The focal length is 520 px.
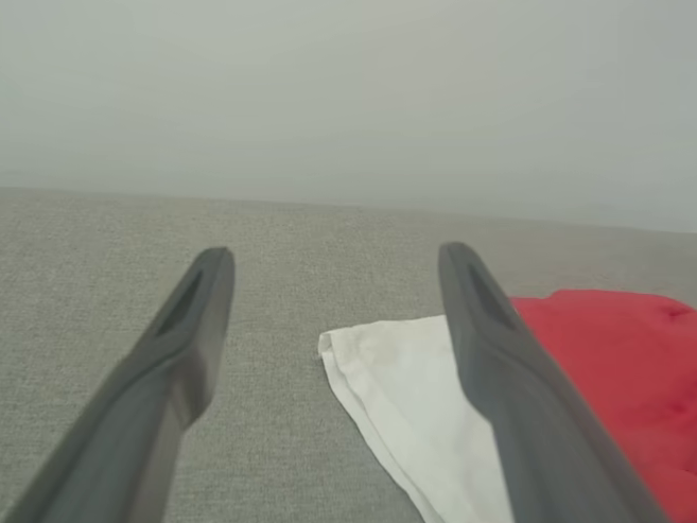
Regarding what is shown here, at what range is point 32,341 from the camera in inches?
10.60

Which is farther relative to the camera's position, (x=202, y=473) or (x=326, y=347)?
(x=326, y=347)

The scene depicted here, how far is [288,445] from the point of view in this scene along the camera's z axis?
0.241 meters

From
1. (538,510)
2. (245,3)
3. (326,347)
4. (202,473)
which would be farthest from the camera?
(245,3)

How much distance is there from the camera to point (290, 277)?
1.146 ft

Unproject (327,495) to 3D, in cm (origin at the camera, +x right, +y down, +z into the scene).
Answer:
(-0.9, 9.9, 22.5)

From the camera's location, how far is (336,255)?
1.261 ft

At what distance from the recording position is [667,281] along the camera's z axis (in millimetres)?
425

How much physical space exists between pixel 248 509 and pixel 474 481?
10.0cm

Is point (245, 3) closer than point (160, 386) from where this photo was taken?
No

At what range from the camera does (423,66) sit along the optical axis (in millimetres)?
586

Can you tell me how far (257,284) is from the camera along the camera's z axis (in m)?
0.335

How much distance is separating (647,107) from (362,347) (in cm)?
58.4

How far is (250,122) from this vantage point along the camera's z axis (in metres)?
0.597

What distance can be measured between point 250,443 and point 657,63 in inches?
26.27

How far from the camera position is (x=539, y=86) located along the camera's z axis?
61.9 cm

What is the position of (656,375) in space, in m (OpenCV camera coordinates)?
(0.159, 0.059, 0.266)

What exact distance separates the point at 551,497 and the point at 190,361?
0.174 feet

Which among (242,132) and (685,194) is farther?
(685,194)

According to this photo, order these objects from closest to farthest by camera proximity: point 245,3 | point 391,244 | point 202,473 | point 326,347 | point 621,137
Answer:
point 202,473 < point 326,347 < point 391,244 < point 245,3 < point 621,137

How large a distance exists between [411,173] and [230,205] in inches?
11.53

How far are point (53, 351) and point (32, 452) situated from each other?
0.059 metres

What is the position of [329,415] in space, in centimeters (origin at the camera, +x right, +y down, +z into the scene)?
(-0.9, 7.5, 25.8)
